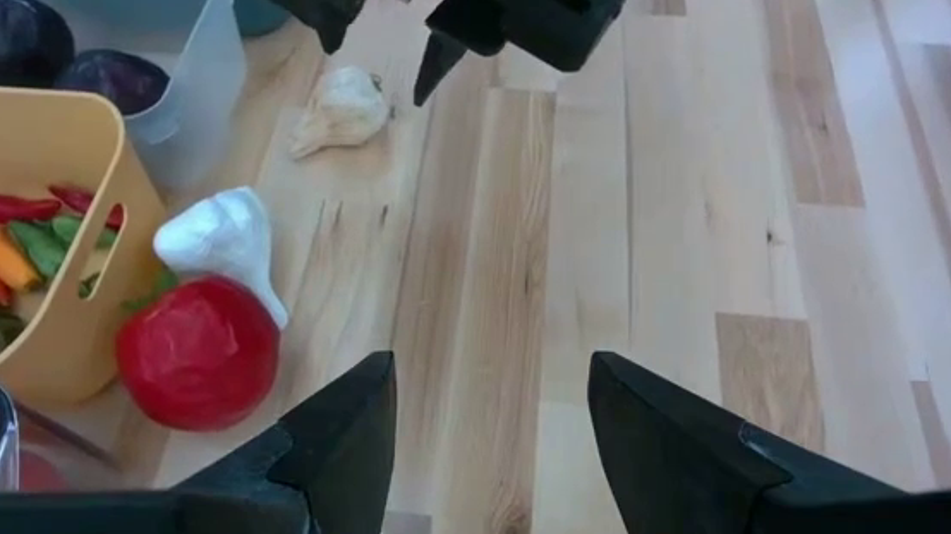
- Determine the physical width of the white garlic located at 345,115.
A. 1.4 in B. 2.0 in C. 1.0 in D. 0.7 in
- B. 2.0 in
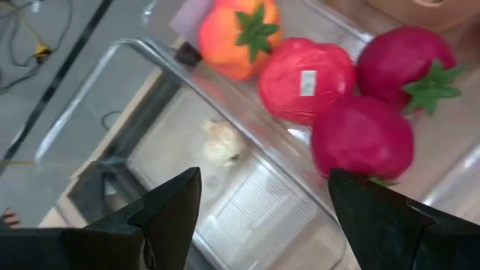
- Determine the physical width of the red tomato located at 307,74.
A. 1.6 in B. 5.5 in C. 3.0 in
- C. 3.0 in
